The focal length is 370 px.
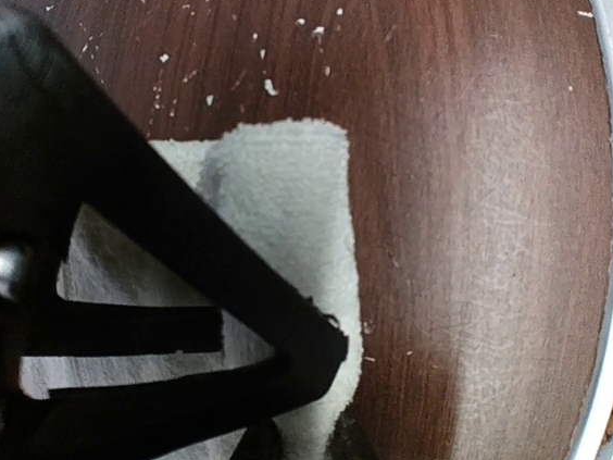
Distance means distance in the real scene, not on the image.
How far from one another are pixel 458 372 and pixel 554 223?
52 millimetres

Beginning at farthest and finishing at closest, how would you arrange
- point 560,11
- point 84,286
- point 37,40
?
point 84,286 > point 560,11 > point 37,40

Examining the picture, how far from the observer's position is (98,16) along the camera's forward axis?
5.03 inches

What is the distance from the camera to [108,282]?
11.8cm

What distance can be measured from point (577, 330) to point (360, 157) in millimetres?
86

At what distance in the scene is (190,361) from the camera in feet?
0.359

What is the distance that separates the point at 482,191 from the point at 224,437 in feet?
0.362

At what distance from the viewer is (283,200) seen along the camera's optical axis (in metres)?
0.105

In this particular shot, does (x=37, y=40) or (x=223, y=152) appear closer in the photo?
(x=37, y=40)

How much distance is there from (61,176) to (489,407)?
11.8 centimetres

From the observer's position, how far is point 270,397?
0.221ft

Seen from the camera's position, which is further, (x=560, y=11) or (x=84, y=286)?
(x=84, y=286)

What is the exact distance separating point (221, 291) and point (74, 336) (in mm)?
48

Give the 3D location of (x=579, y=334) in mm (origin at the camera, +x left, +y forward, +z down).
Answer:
(-84, 88, 32)

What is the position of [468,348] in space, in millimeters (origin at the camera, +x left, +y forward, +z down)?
(-47, 95, 34)

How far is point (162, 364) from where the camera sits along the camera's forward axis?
113 mm

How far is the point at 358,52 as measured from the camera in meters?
0.103

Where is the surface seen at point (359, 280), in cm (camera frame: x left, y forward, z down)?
(-1.5, 10.3, 1.4)

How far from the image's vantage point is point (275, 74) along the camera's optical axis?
109 mm

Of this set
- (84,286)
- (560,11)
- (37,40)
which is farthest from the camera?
(84,286)

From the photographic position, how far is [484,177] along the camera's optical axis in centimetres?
9.5

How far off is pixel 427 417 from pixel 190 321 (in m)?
0.075

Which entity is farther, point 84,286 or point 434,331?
point 84,286
